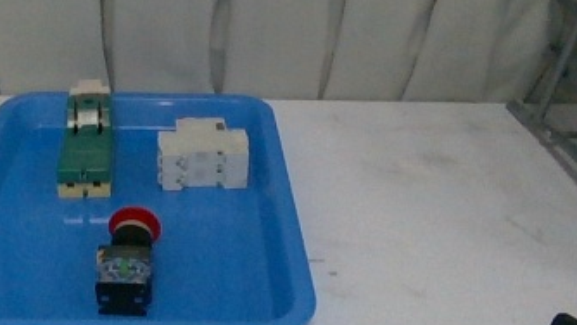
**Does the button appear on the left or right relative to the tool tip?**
Left.

